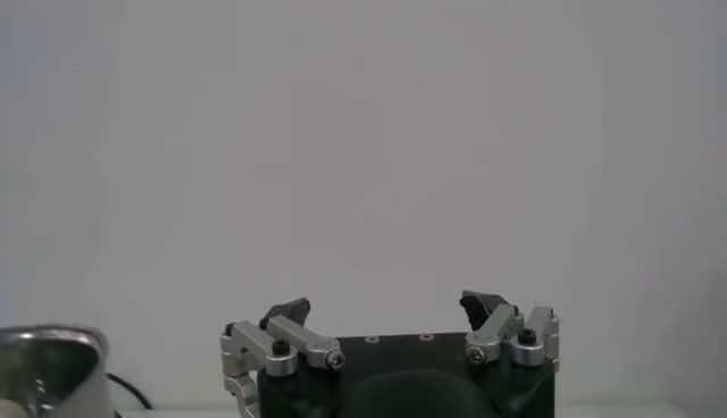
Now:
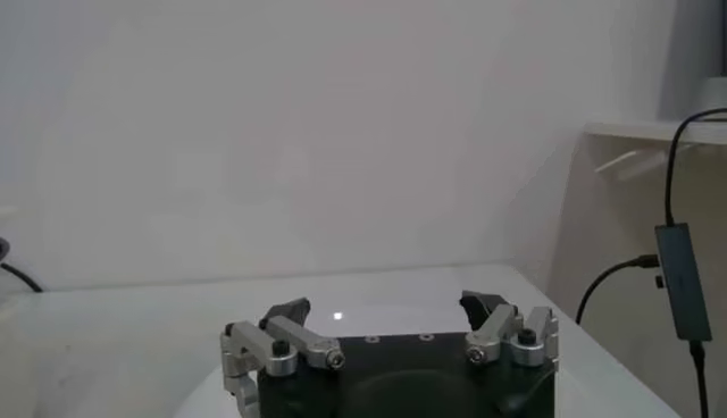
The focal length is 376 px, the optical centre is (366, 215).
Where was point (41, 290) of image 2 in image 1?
[150, 407]
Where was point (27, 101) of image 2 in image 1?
[149, 230]
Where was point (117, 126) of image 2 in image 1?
[224, 250]
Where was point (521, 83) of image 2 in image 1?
[681, 188]
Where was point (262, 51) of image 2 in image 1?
[369, 172]
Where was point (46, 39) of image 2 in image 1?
[167, 173]
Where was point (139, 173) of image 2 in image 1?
[243, 295]
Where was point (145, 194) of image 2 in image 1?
[249, 316]
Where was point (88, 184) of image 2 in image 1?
[195, 306]
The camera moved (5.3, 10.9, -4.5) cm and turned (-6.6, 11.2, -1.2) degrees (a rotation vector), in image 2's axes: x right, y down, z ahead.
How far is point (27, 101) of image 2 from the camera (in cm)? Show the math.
In image 1: (149, 230)
Lens distortion: small
With the camera's turn undone = (149, 230) rotated by (6.6, -11.2, 1.2) degrees = (36, 179)
Disparity in y = 179 - 101 = 78 px
Pixels from centre = 179 - 215 = -36 px
Depth = (focal length * move down - pixels from centre * move ahead) / disparity = (376 * 10.9 - (-36) * (-4.5)) / 78 = (4098.4 - 162) / 78 = 3936.4 / 78 = 50.5 cm
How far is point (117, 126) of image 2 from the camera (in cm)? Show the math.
In image 1: (224, 250)
Lens distortion: small
With the camera's turn undone = (224, 250) rotated by (6.6, -11.2, 1.2) degrees = (132, 204)
Disparity in y = 204 - 126 = 78 px
Pixels from centre = 204 - 215 = -11 px
Depth = (focal length * move down - pixels from centre * move ahead) / disparity = (376 * 10.9 - (-11) * (-4.5)) / 78 = (4098.4 - 49.5) / 78 = 4048.9 / 78 = 51.9 cm
